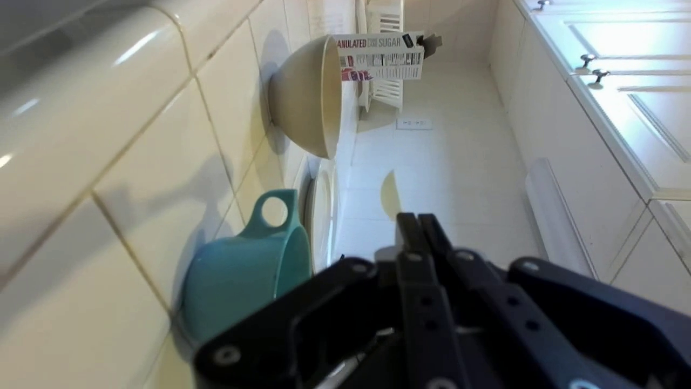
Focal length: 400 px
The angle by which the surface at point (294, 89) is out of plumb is 28 degrees.
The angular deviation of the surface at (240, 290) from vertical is 13 degrees.
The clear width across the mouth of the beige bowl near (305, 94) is 11.7 centimeters.
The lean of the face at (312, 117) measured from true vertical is 20 degrees.
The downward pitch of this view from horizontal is 7 degrees.
